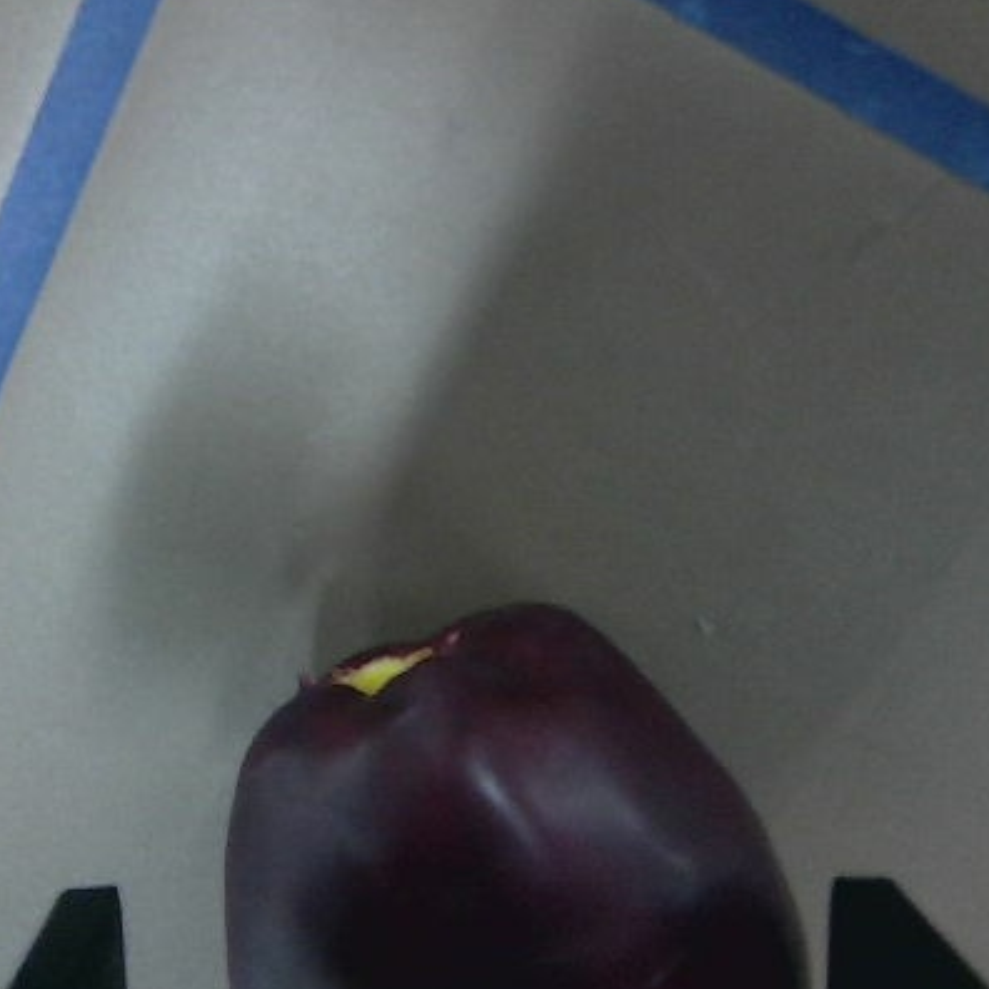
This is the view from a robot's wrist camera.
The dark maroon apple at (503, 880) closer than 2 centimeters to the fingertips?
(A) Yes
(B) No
(A) Yes
